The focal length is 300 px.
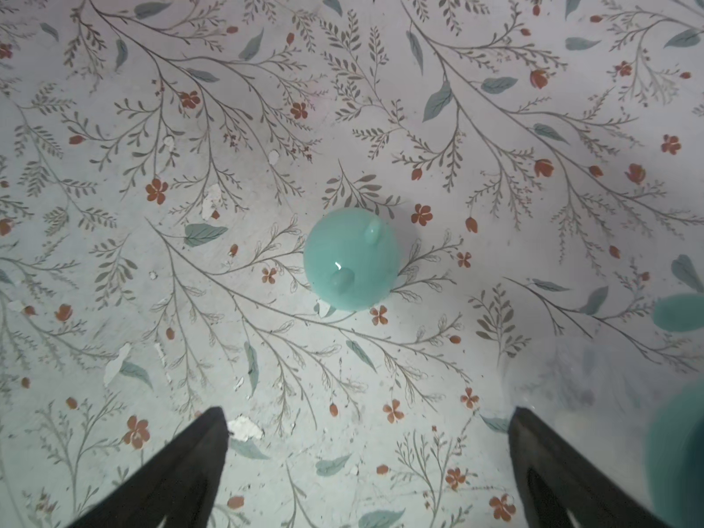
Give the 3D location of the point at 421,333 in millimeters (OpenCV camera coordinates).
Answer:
(52, 47, 216)

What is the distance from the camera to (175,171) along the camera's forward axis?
0.242m

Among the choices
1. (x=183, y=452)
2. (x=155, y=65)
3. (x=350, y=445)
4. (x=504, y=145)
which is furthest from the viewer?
(x=155, y=65)

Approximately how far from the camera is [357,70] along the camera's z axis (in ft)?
0.809

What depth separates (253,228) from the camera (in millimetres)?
233

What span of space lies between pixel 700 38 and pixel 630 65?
7.1cm

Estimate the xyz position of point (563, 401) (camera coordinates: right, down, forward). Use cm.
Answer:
(15.2, 9.1, 20.4)

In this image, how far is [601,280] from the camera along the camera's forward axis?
0.214 metres

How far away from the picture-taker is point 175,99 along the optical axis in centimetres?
25.0

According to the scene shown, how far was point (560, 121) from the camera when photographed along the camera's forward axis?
233 mm

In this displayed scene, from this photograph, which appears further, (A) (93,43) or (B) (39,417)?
(A) (93,43)

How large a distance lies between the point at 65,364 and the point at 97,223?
0.098 m

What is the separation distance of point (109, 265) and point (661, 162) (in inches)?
17.40

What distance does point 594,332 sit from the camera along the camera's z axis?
21.0cm

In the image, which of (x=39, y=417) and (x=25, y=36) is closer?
(x=39, y=417)

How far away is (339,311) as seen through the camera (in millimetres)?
221

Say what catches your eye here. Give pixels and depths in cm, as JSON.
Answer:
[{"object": "mint dome cap", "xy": [351, 259], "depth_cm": 17.4}]

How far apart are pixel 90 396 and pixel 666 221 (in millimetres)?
449
